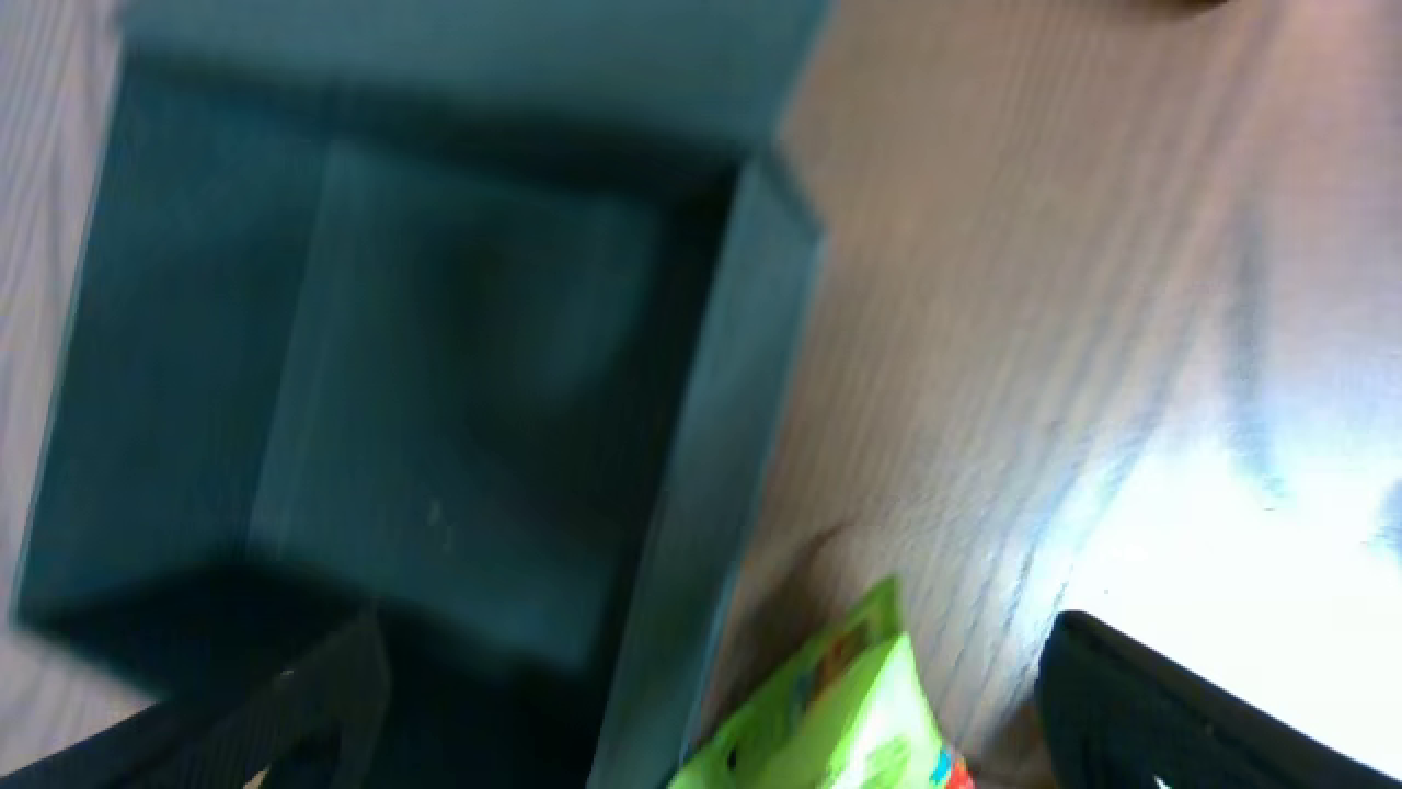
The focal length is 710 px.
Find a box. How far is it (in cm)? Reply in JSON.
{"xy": [450, 259], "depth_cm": 26.1}
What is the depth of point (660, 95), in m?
0.15
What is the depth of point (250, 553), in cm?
27.9
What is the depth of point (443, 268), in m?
0.26
